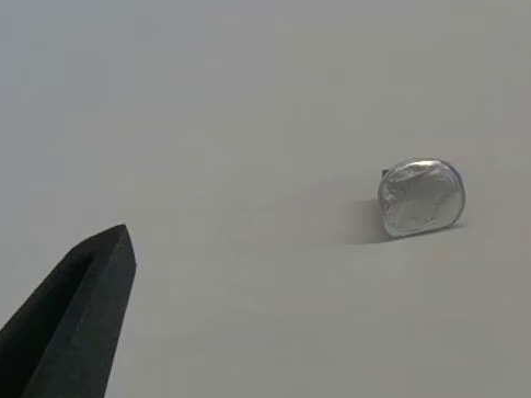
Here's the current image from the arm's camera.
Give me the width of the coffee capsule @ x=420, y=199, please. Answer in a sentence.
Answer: A grasp on the coffee capsule @ x=420, y=199 requires a jaw opening of about 1.4 inches.
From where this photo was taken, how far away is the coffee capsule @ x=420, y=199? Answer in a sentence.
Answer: The coffee capsule @ x=420, y=199 appears at a camera distance of 11.1 inches.
